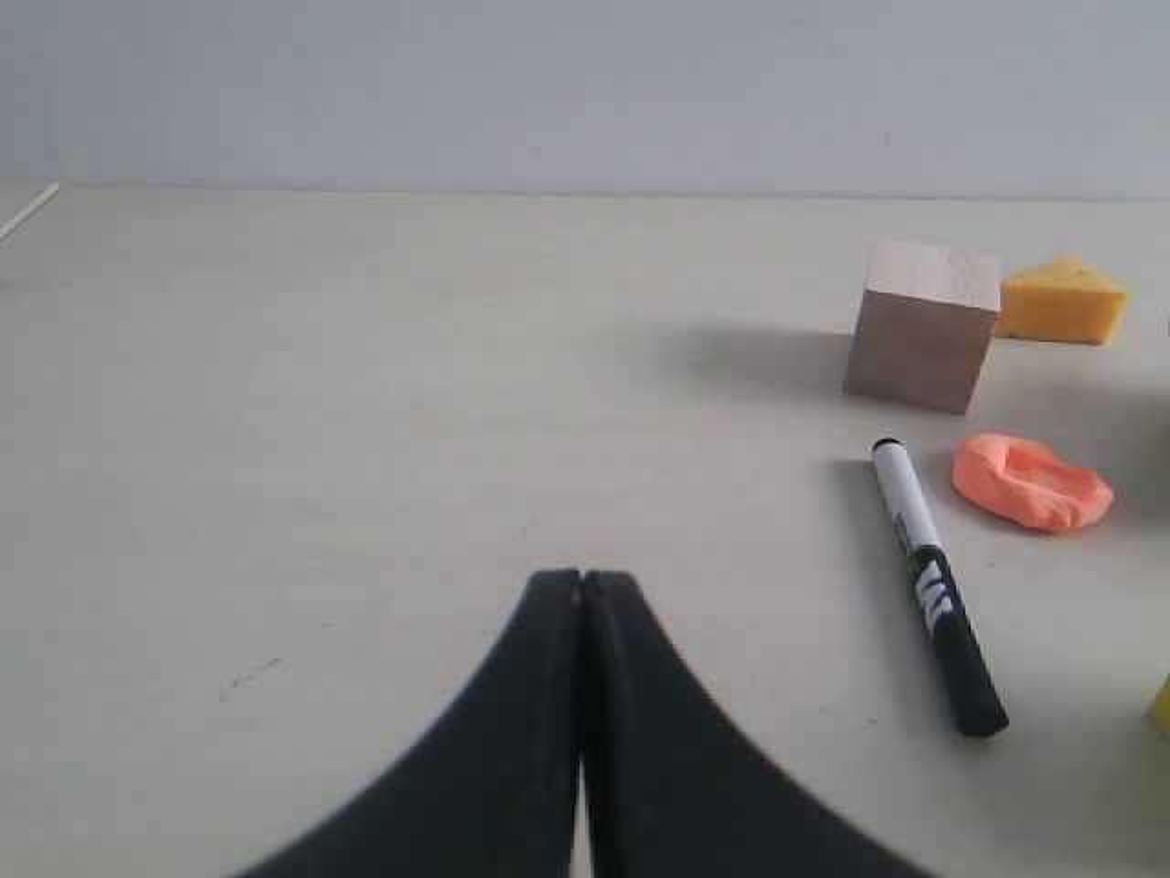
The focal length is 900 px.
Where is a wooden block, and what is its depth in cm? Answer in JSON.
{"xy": [927, 315], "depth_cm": 43.0}
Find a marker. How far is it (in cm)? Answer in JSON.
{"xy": [980, 717], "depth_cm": 29.7}
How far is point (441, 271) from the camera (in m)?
0.566
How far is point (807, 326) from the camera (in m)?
0.520
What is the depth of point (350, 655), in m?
0.325
